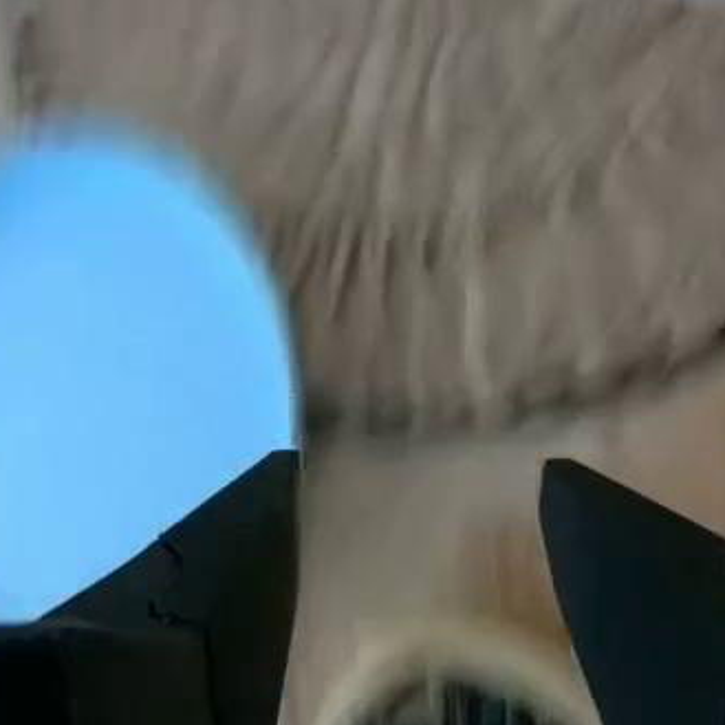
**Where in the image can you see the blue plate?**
(62,377)

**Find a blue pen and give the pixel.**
not visible

